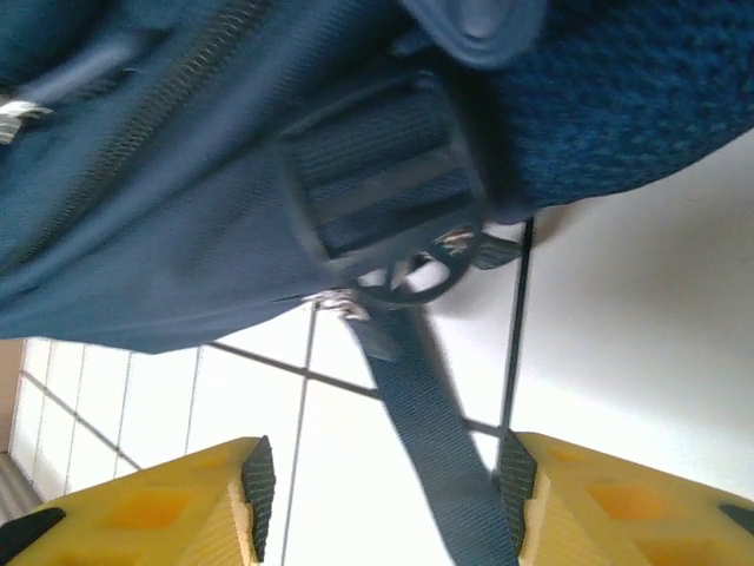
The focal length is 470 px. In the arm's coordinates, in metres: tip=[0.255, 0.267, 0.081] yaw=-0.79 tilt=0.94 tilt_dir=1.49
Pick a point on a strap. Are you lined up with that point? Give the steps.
Strap: at (430, 425)
Where the gripper would land if lowered straight down: (535, 429)
Offset right in the image ≈ -0.040 m
Offset up in the image ≈ 0.000 m
Image right, in the arm's axes = (cos(yaw), sin(yaw)) = (cos(-0.79), sin(-0.79)) = (0.704, -0.710)
Image up, in the arm's axes = (-sin(yaw), cos(yaw)) = (0.710, 0.704)
Move = offset right · image right + offset up · image up = -0.040 · (0.704, -0.710) + 0.000 · (0.710, 0.704) = (-0.028, 0.028) m
New position = tip + move = (0.255, 0.267) + (-0.028, 0.028) = (0.227, 0.295) m
Length of the move = √((-0.028)² + 0.028²) = 0.040 m
Lined up (within 0.02 m)? 0.040 ≥ 0.02, so no
